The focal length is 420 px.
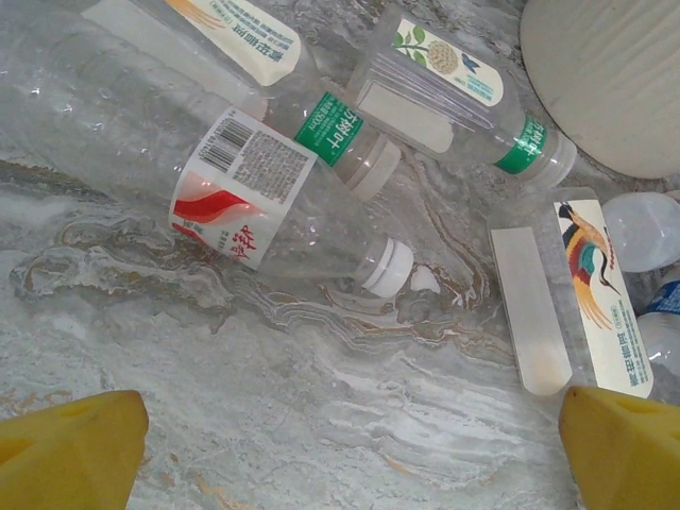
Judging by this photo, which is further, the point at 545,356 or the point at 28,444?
the point at 545,356

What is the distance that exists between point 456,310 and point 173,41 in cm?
22.4

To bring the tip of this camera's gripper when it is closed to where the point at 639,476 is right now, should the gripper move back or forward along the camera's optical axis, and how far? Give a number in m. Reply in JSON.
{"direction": "back", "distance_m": 0.024}

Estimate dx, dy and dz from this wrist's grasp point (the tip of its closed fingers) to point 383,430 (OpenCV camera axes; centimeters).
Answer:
(2.0, 6.5, 14.5)

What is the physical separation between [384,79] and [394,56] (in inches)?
0.53

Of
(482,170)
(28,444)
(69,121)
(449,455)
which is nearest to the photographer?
(28,444)

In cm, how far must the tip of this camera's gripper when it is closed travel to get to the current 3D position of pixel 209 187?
12.7

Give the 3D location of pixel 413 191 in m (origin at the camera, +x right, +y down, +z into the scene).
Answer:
(0.048, -0.044, 0.290)

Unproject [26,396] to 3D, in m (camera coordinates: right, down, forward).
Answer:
(-0.147, 0.065, 0.189)

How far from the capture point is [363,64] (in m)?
0.25

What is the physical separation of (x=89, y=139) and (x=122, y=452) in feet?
0.48

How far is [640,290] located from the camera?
13.18 inches

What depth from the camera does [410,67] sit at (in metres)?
0.24

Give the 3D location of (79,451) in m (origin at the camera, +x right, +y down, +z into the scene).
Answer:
(-0.047, 0.034, 0.072)

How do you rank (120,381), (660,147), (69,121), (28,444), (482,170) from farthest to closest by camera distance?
(660,147) → (482,170) → (120,381) → (69,121) → (28,444)

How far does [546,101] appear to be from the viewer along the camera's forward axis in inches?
14.11

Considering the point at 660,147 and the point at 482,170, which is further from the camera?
the point at 660,147

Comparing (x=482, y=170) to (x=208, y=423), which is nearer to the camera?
(x=208, y=423)

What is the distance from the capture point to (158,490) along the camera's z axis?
19.6 cm

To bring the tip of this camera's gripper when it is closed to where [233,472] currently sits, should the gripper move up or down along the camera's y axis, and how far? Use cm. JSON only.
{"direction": "down", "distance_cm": 7.4}

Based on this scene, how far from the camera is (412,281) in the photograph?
271 millimetres

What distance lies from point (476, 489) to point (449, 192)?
0.19m

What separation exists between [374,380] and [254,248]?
10.9 centimetres

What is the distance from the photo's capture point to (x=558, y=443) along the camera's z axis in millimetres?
273

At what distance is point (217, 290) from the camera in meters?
0.23

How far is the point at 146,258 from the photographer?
0.22m

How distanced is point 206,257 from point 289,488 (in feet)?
0.43
